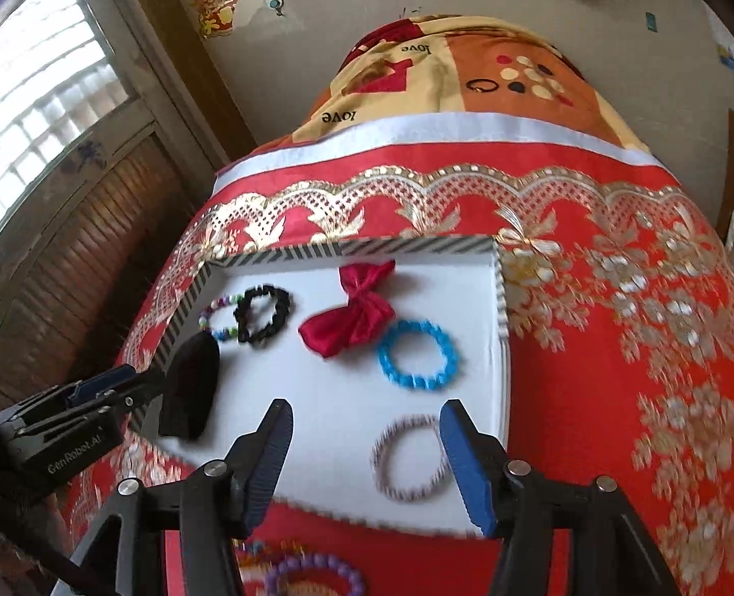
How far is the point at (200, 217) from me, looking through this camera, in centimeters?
48.0 centimeters
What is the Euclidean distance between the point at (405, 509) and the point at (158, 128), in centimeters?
78.8 centimeters
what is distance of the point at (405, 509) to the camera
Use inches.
6.7 inches
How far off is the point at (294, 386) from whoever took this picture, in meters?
0.251 meters
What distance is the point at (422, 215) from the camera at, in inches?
13.1 inches
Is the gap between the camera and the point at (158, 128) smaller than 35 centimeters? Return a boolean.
false
